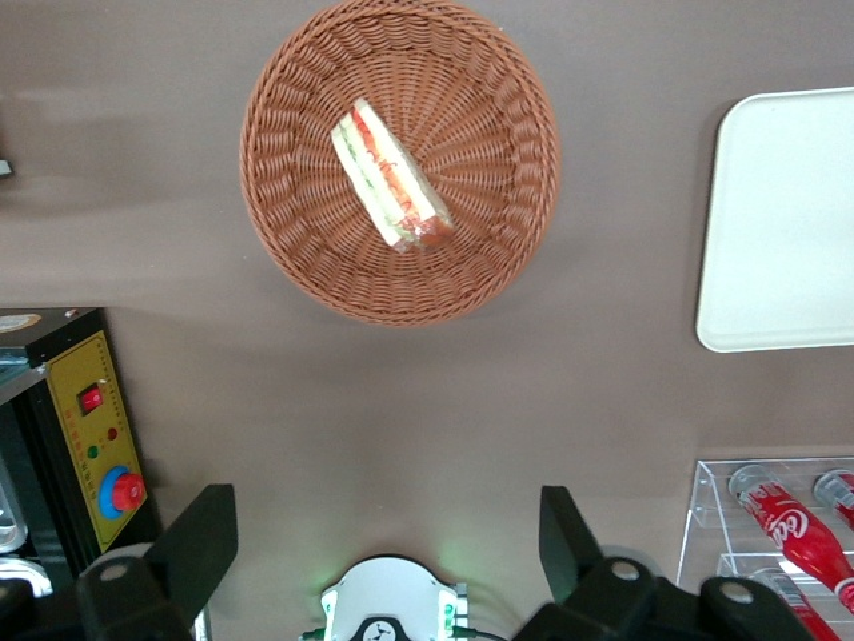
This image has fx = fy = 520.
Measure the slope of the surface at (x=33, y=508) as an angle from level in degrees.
5

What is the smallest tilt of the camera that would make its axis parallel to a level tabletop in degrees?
70

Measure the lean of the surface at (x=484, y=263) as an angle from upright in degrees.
34

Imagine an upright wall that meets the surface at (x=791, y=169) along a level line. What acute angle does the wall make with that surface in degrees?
89

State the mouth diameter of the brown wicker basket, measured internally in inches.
11

